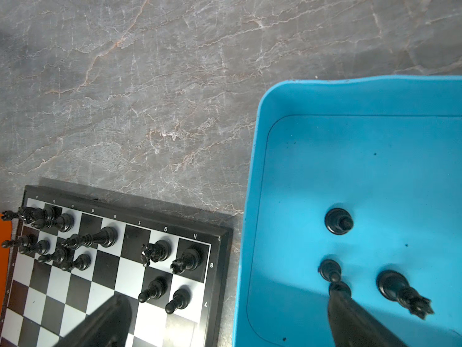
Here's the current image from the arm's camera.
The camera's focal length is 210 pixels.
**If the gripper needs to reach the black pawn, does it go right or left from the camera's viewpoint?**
right

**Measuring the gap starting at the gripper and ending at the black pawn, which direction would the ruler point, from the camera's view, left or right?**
right

